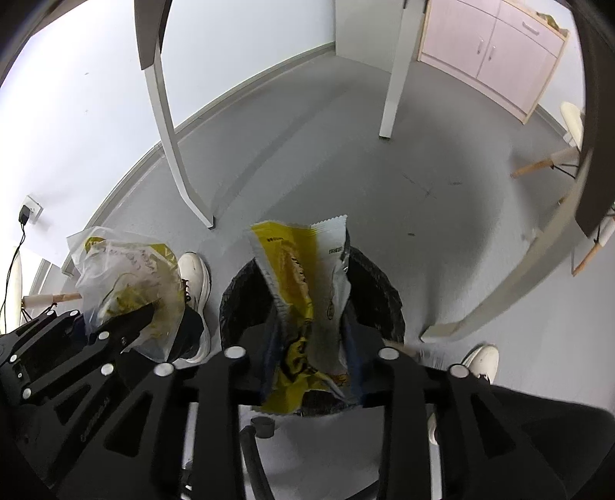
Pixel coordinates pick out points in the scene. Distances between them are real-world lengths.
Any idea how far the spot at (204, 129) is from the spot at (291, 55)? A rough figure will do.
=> The distance is about 63 cm.
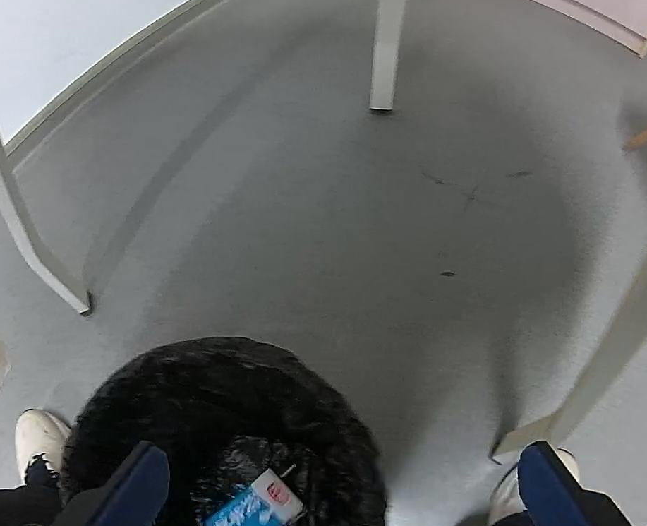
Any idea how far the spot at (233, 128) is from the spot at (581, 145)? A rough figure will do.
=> The distance is about 73 cm.
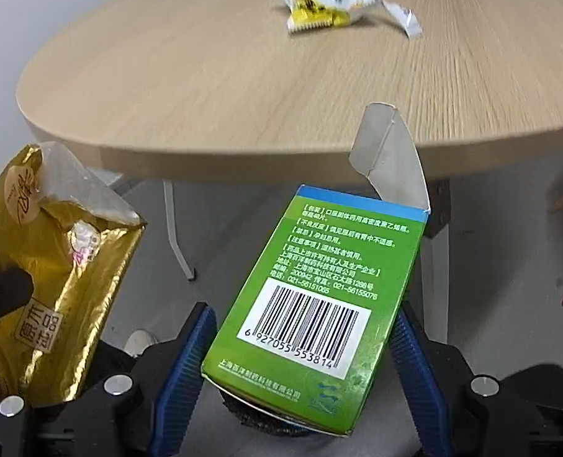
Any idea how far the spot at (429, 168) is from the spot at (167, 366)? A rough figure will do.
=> The distance is about 16 cm.
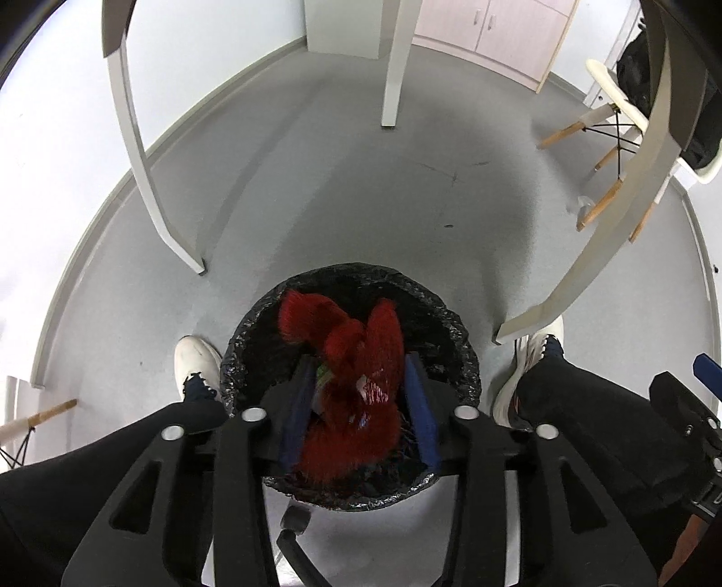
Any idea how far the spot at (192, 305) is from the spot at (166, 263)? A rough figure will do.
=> The distance is about 15 cm.
